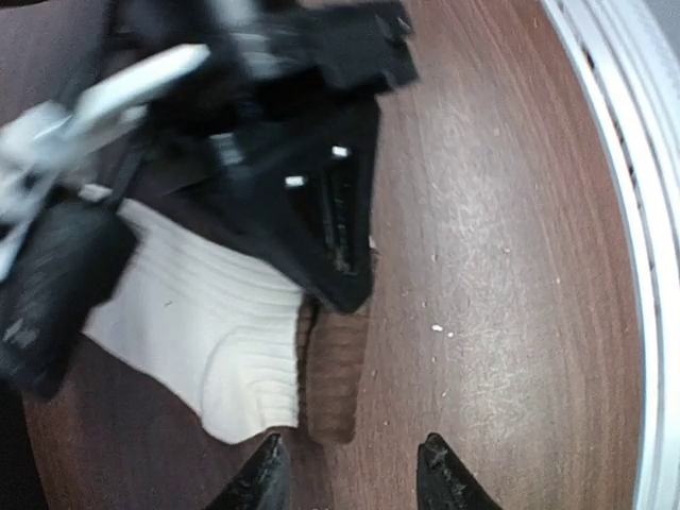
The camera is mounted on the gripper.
Prompt: How far off is the surface at (x=162, y=68) from whoever took this picture? Give it in cm.
Response: About 6.6 centimeters

Prompt: Between the surface at (x=379, y=306) and the surface at (x=198, y=147), which is at greater depth?
Response: The surface at (x=379, y=306)

Prompt: What is the depth value of the surface at (x=651, y=302)? Give it in cm.
Response: About 16.0 centimeters

Prompt: Checking: how far is the surface at (x=483, y=71) from my camera right now? Give it in cm.
Response: About 17.9 centimeters

Prompt: What's the distance between the surface at (x=379, y=306) and the surface at (x=162, y=68)? Give it in cm.
Response: About 13.0 centimeters

Prompt: distance from camera to the surface at (x=607, y=276)? Give it in cm.
Response: About 16.3 centimeters

Prompt: Give me the range from the camera to the surface at (x=517, y=362). Give it in cm.
Response: About 15.9 centimeters

Prompt: Now find how far the surface at (x=651, y=302) is from the surface at (x=607, y=276). Give it in cm.
Response: About 4.1 centimeters

